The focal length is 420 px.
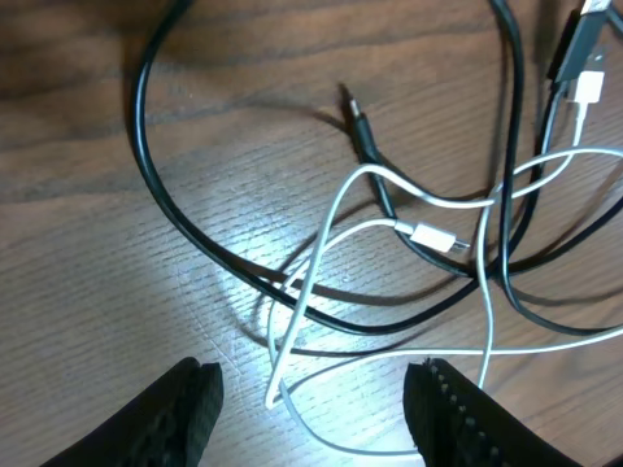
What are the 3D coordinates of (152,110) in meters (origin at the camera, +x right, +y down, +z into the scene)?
(-0.053, -0.041, 0.139)

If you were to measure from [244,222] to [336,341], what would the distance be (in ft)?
0.262

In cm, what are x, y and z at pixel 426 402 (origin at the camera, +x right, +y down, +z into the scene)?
(2.4, 3.6, 8.9)

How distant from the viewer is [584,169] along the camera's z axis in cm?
22.2

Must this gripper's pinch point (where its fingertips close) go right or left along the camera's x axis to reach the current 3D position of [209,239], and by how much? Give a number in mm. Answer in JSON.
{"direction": "left", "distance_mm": 39}

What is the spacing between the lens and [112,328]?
163mm

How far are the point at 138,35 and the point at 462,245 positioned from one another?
0.544 feet

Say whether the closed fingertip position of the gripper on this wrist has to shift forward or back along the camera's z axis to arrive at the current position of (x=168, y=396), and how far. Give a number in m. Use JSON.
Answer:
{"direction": "back", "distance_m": 0.021}

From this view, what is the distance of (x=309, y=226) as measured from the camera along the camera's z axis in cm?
17.6

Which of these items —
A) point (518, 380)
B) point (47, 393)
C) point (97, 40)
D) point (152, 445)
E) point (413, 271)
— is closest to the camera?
point (152, 445)

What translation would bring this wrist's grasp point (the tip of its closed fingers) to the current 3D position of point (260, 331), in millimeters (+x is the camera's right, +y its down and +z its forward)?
(-22, 10, 92)

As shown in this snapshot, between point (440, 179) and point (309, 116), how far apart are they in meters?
0.071

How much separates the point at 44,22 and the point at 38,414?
14.3 cm

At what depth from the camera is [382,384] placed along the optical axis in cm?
23.0

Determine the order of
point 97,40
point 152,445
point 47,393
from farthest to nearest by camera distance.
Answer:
1. point 47,393
2. point 97,40
3. point 152,445

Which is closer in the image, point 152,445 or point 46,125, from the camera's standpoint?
point 152,445

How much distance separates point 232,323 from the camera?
181mm

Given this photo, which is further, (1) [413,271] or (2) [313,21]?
(1) [413,271]

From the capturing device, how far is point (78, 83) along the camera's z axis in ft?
0.424

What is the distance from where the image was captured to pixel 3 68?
121 mm

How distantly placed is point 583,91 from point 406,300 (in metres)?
0.128

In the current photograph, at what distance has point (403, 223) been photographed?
176mm

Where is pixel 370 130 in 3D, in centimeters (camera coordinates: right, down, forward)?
(2.4, -4.1, 16.8)

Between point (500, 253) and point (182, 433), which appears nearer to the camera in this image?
point (182, 433)

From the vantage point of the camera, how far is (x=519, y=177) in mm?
208

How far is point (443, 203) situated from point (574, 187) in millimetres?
88

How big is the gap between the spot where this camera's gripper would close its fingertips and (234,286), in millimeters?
86
